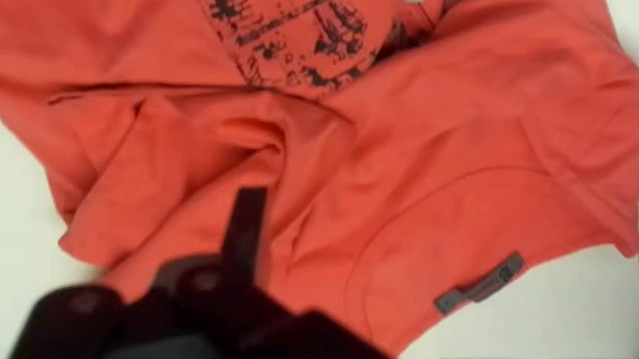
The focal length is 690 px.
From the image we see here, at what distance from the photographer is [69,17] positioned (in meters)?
0.352

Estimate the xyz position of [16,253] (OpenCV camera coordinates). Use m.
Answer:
(-0.192, 0.046, 0.444)

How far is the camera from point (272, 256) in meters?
0.426

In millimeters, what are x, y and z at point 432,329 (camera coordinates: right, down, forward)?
(79, 105, 498)

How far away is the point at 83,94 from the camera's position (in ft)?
1.198

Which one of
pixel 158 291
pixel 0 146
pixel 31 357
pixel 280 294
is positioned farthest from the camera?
pixel 280 294

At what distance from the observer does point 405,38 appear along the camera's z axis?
0.389 metres

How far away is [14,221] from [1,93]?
0.108 metres

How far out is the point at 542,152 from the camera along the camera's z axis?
425 millimetres

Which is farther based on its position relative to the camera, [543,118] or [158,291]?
[543,118]

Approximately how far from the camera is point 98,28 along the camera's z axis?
14.06 inches

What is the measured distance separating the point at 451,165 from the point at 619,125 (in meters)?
0.101

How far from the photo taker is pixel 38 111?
367 millimetres

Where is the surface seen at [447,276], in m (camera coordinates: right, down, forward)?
(0.085, 0.064, 0.465)

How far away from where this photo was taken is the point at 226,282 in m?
0.117

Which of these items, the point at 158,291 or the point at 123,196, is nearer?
the point at 158,291

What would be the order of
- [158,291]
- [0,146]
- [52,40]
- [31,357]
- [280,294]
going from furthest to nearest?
1. [280,294]
2. [0,146]
3. [52,40]
4. [158,291]
5. [31,357]

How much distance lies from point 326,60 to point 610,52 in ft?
0.529

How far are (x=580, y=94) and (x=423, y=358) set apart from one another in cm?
22.4

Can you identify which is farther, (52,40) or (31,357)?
(52,40)

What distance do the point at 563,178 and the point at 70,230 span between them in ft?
0.980

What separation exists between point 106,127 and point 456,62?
0.646 feet

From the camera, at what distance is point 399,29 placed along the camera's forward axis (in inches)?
15.19
